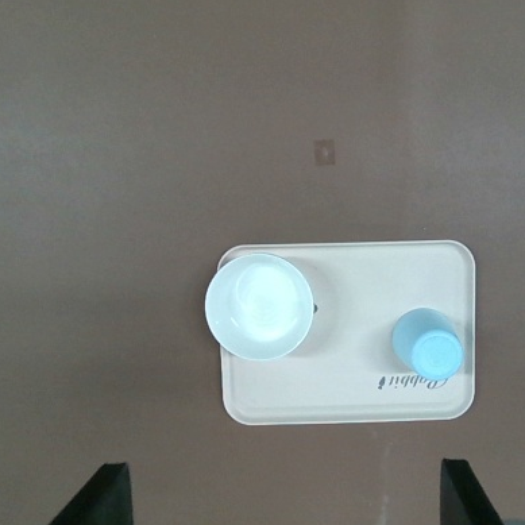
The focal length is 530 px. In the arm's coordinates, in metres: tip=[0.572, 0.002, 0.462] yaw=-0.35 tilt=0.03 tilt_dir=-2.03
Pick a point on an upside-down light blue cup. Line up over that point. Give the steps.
Upside-down light blue cup: pixel (428, 344)
Where the gripper would land: (314, 279)
Offset right in the picture: about 0.116 m
Offset up in the picture: about -0.056 m
Picture right, in the arm's axes = (cos(yaw), sin(yaw)) = (cos(-0.35), sin(-0.35)) = (0.939, -0.343)
Picture up, in the arm's axes = (-sin(yaw), cos(yaw)) = (0.343, 0.939)
Move = offset right * picture right + offset up * picture up = 0.116 * (0.939, -0.343) + (-0.056) * (0.343, 0.939) = (0.090, -0.092) m
Target = tip + move = (0.572, 0.002) + (0.090, -0.092) = (0.662, -0.090) m
Distance to move = sqrt(0.090^2 + (-0.092)^2) = 0.129 m
Lined up already (within 0.02 m)? 0.129 >= 0.02, so no
